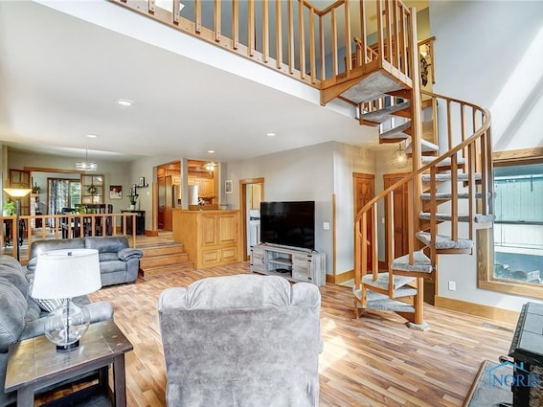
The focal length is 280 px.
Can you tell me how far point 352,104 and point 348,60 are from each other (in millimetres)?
899

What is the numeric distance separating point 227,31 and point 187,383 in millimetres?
5803

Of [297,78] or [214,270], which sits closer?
[297,78]

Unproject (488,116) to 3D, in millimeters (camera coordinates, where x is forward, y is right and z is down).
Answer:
(2691, 2199, -880)

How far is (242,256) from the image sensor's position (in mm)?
6969

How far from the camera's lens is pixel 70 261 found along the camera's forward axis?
1692 millimetres

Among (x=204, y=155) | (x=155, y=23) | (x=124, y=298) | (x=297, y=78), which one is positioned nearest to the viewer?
(x=155, y=23)

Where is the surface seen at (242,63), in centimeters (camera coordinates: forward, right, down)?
(258, -26, -130)

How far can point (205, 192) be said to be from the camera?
34.3 feet

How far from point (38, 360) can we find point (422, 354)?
118 inches

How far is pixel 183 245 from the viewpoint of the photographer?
6.64 meters

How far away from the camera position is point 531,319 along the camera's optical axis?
72.1 inches

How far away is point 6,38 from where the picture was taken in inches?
80.4

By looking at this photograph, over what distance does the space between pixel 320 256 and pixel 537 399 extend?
345 cm

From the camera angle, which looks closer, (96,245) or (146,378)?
(146,378)

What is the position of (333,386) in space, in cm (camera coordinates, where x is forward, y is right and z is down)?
(219, 50, 147)

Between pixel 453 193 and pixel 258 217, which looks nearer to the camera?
pixel 453 193

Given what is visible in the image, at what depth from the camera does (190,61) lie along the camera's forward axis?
2318 mm

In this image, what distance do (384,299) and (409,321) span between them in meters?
0.36

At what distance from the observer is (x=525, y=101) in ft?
10.3

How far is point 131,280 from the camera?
519 cm

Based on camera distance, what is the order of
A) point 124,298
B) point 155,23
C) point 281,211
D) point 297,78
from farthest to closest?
point 281,211 > point 124,298 > point 297,78 > point 155,23

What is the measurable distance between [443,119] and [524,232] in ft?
5.71
